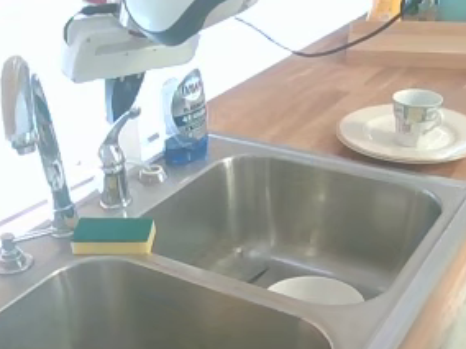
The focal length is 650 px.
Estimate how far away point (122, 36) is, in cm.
79.3
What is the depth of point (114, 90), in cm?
87.0
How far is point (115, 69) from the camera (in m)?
0.83
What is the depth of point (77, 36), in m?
0.76
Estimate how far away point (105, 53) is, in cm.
79.6
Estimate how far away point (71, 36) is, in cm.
76.2
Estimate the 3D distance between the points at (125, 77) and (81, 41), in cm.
10.6
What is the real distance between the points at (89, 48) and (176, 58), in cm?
14.5
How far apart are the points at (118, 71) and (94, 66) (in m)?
0.04
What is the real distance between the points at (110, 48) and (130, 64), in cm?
4.3
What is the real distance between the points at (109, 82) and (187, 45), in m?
0.12
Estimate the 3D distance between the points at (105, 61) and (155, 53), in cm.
7.5
